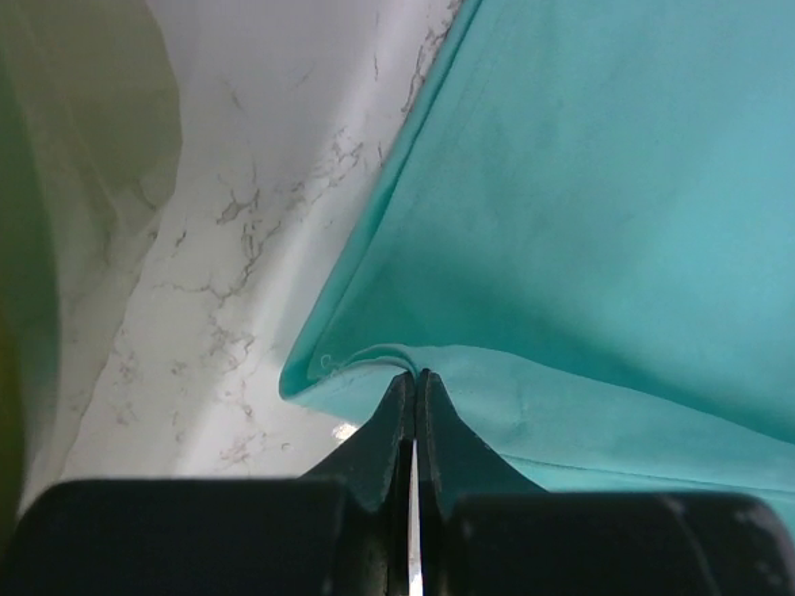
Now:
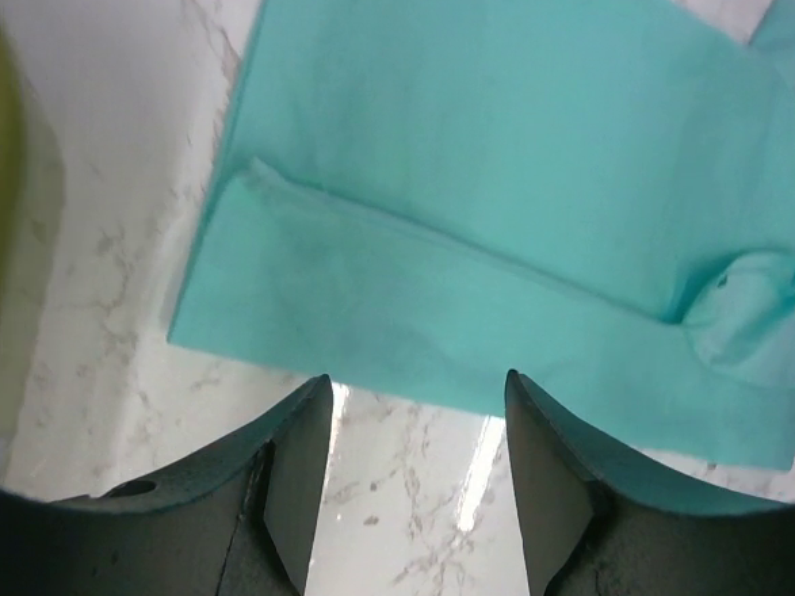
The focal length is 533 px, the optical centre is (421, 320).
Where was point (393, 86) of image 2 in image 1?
[704, 25]
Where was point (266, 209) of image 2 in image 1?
[461, 193]
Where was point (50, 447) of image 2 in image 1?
[130, 449]
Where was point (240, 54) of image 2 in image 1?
out of view
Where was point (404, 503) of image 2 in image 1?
hidden
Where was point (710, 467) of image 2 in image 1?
out of view
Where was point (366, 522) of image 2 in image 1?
hidden
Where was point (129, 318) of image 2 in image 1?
[246, 314]
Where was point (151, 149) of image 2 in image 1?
[317, 77]
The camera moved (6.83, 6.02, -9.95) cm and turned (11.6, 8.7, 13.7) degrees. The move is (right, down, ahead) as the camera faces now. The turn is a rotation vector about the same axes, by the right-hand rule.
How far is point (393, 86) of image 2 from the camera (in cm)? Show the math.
Same point in image 1: (704, 25)
Lens distortion: small
Without the rotation = (704, 25) rotated by (-11.6, -8.7, -13.7) degrees = (534, 124)
Shift in x = 534 − 393 = 141 px
Pixels from centre = 534 − 421 = 113 px
Depth = (focal length × move right − pixels from centre × move ahead) ÷ shift = (533 × 6.83 − 113 × (-9.95)) ÷ 141 = (3640.39 − (-1124.35)) ÷ 141 = 4764.74 ÷ 141 = 33.8 cm
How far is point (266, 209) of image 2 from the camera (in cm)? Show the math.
Same point in image 1: (461, 193)
Lens distortion: small
Without the rotation = (461, 193) rotated by (-11.6, -8.7, -13.7) degrees = (363, 306)
Shift in x = 363 − 266 = 97 px
Pixels from centre = 363 − 421 = -58 px
Depth = (focal length × move right − pixels from centre × move ahead) ÷ shift = (533 × 6.83 − (-58) × (-9.95)) ÷ 97 = (3640.39 − 577.1) ÷ 97 = 3063.29 ÷ 97 = 31.6 cm
